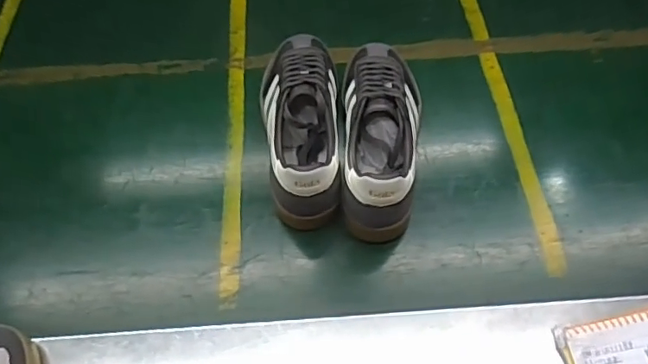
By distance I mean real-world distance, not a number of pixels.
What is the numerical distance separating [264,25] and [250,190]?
288 mm

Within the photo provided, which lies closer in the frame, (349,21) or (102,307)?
(102,307)

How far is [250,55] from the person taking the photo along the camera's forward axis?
2.431ft

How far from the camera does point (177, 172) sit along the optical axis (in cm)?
63.7

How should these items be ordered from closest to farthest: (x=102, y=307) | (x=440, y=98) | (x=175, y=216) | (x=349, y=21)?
1. (x=102, y=307)
2. (x=175, y=216)
3. (x=440, y=98)
4. (x=349, y=21)

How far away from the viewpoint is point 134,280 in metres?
0.57

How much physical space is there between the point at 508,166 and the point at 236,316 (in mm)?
363

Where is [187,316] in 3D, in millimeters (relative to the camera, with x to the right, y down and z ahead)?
(-139, 138, 536)

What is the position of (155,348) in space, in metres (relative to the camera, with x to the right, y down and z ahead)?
(-0.160, 0.157, 0.498)

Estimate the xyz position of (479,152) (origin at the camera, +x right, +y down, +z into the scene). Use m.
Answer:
(0.191, -0.036, 0.645)

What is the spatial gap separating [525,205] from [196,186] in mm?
385

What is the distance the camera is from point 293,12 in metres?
0.79

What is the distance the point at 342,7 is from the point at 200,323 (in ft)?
1.67

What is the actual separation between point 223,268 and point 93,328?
0.459ft

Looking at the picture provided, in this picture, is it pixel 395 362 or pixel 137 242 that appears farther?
pixel 137 242

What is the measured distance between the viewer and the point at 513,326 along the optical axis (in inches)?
19.67

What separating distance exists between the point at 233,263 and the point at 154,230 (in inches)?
4.09

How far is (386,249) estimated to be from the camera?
1.877 feet

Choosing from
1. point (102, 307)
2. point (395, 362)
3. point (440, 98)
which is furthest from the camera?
point (440, 98)

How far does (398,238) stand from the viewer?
57.3 centimetres

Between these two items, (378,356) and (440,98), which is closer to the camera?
(378,356)

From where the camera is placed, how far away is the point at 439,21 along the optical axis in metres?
0.78

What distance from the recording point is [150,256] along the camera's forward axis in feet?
1.91
